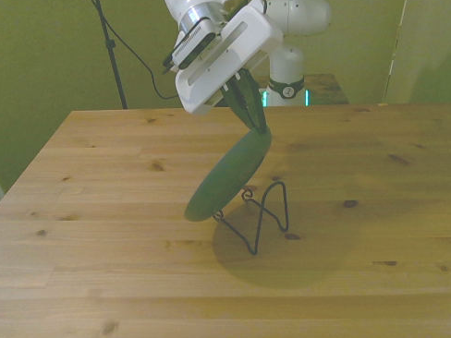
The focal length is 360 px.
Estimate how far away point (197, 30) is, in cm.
55.0
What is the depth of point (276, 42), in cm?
51.9
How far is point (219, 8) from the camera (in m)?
0.568
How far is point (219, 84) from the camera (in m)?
0.557
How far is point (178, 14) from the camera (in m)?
0.582
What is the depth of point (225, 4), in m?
0.599
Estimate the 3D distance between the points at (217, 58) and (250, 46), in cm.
6.4
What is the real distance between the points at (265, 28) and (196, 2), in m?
0.135
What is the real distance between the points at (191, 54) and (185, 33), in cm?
3.5
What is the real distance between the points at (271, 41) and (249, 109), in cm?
10.2
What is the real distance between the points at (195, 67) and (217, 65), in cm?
5.1
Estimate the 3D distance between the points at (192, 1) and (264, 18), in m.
0.131
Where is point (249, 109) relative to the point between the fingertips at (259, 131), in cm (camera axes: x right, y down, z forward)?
-1.4, -3.2, -0.2
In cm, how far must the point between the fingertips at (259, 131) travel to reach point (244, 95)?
5.8
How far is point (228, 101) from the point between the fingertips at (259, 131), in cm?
6.9
